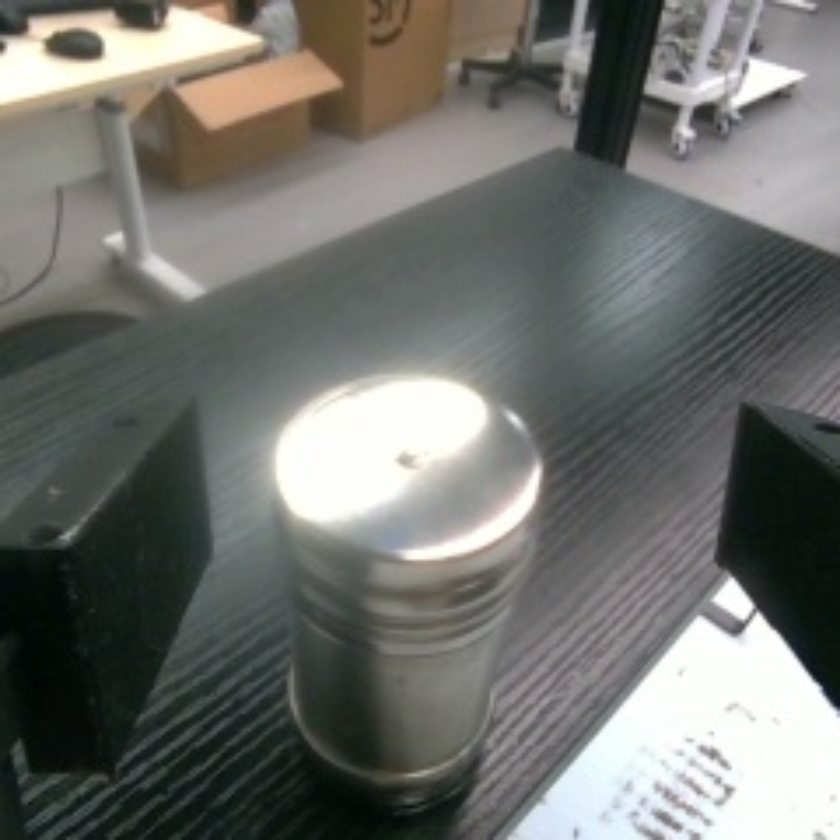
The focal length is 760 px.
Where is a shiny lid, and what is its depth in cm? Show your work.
Location: (407, 463)
Edges: (278, 470), (540, 470)
Apparent span = 540 - 278 = 262 px
Actual span ~ 3.7 cm
Distance from the camera = focal length * actual span / apparent span = 760 * 3.7 / 262 = 10.7 cm
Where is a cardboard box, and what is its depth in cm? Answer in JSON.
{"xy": [379, 40], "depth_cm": 240.7}
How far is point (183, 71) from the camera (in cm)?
123.2
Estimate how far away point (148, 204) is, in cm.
218.4
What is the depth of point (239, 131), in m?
2.25
